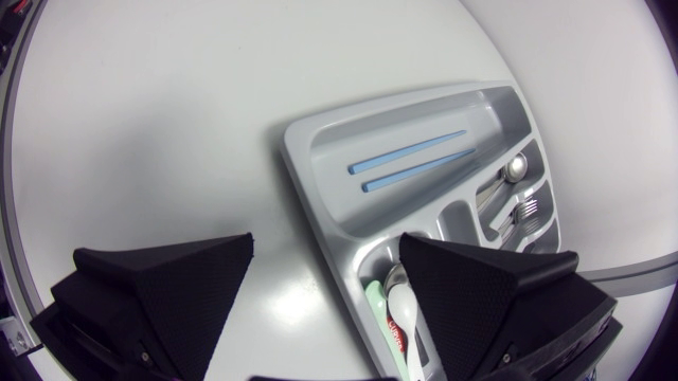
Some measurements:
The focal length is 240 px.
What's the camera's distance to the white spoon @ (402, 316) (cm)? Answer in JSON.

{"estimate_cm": 16.8}

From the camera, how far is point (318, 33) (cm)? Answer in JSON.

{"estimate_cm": 21.1}

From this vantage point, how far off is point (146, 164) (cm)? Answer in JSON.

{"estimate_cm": 13.1}

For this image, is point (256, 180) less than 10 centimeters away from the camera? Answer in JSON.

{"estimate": false}

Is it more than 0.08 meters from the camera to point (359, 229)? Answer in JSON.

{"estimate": true}

